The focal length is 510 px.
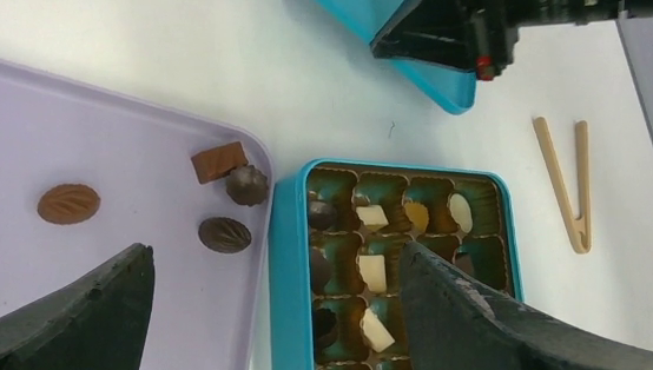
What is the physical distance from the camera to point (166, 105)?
356 millimetres

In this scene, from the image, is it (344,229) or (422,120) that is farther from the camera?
(422,120)

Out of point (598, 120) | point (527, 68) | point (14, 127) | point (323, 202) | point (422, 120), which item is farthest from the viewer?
point (598, 120)

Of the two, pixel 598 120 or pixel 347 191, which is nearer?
pixel 347 191

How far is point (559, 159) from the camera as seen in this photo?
54.2 cm

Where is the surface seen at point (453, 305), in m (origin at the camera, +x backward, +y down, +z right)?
(-0.103, 0.024, 0.025)

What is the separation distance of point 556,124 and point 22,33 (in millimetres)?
498

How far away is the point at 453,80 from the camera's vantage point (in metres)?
0.454

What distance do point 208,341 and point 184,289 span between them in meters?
0.038

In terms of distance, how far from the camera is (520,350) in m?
0.077

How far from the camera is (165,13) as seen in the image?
37.2 cm

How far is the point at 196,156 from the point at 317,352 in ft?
0.521

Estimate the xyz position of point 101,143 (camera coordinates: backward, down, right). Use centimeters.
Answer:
(-32.8, -2.8, -15.0)

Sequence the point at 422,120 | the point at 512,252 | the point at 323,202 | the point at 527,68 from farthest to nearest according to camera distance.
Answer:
the point at 527,68 → the point at 422,120 → the point at 512,252 → the point at 323,202

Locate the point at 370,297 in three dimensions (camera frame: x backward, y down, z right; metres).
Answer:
(-0.371, 0.081, 0.031)

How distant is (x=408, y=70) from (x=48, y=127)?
0.901 ft

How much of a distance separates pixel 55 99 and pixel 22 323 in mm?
280

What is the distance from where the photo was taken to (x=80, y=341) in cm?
8.8

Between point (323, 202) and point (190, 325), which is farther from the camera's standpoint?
point (323, 202)

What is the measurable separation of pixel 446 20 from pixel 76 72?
0.246 m

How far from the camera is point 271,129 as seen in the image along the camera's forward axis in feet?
1.286

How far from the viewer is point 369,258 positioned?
38.2 cm

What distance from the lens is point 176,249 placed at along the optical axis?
0.336 metres
